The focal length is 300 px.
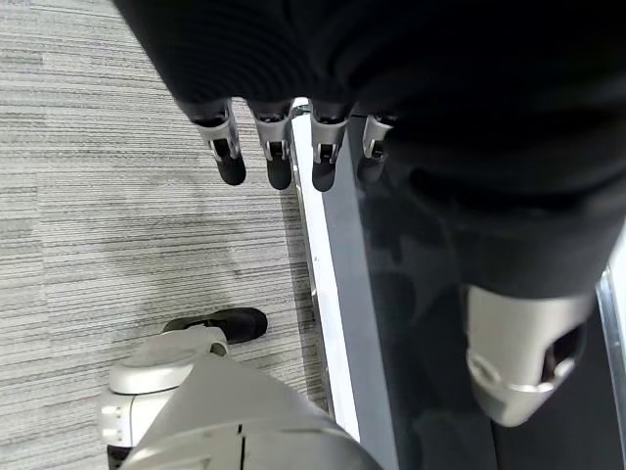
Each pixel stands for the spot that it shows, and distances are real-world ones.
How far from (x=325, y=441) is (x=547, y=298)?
0.077 metres

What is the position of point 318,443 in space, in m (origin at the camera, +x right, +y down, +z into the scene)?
(0.000, 0.060, 0.097)

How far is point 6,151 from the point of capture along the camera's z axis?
1.697ft

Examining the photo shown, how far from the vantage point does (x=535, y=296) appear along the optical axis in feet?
0.213

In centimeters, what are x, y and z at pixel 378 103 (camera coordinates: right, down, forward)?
(1.2, -3.0, 6.2)

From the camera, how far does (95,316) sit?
1.754 ft

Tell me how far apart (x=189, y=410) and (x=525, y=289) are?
121mm

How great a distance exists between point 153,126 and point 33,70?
215 millimetres

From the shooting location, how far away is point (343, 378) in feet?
1.708

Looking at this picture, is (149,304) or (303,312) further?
(303,312)

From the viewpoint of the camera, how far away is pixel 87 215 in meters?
0.548

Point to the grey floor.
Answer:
[118,246]

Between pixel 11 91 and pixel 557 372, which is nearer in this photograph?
pixel 557 372

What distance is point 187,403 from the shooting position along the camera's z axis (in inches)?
4.90

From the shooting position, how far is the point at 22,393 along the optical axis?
48.8cm

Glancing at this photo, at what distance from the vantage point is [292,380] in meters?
0.640

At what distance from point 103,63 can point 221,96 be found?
0.712m

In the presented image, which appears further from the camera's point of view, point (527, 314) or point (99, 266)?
point (99, 266)
